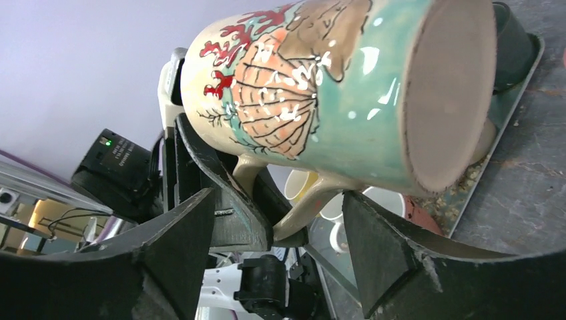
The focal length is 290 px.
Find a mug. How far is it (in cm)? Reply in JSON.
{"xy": [336, 88], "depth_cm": 8.8}
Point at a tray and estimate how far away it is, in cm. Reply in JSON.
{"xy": [444, 207], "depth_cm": 39.0}
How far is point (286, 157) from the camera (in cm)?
12.1
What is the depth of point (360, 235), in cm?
11.2
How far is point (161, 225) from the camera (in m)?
0.095
